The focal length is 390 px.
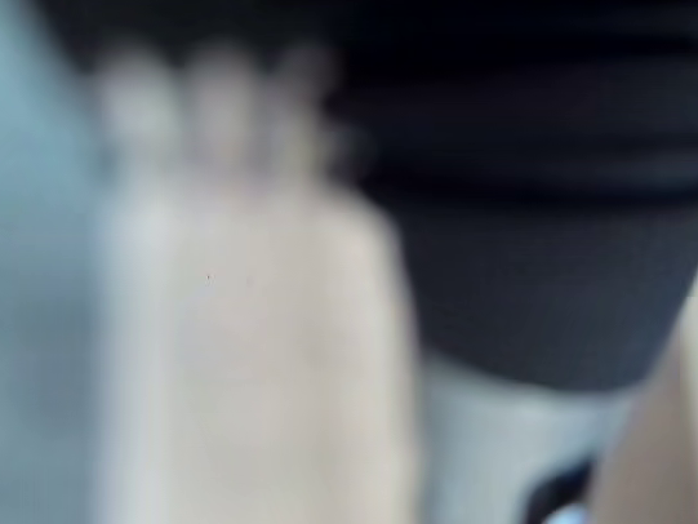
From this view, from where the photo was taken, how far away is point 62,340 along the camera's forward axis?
334 mm

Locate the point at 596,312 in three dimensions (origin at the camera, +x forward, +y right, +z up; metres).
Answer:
(0.066, 0.043, -0.009)

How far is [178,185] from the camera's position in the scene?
0.475 ft

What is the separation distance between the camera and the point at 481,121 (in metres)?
0.062

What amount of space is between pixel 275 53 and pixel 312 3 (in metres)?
0.019

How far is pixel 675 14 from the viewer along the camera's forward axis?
51mm

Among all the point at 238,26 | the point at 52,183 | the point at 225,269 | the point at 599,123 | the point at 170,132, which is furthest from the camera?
the point at 52,183

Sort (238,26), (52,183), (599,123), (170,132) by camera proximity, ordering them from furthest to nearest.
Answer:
(52,183) → (170,132) → (238,26) → (599,123)

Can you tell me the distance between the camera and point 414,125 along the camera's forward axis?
67 millimetres

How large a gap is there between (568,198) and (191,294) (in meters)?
0.237

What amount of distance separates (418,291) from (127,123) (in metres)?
0.108

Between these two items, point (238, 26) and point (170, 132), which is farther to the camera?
point (170, 132)

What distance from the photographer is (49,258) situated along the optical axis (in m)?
0.338

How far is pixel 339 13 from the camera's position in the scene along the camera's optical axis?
6.7 centimetres

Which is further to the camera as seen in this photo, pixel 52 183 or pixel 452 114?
pixel 52 183

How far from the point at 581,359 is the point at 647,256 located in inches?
0.85

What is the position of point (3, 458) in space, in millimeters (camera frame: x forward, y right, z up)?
(295, -264, -150)

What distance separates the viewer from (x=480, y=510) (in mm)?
94

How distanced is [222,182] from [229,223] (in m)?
0.015

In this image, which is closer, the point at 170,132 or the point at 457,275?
the point at 457,275

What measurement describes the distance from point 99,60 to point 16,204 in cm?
30.0

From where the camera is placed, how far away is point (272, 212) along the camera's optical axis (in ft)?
0.471

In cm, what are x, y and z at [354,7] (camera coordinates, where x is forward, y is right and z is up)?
(6.5, 0.1, 4.0)
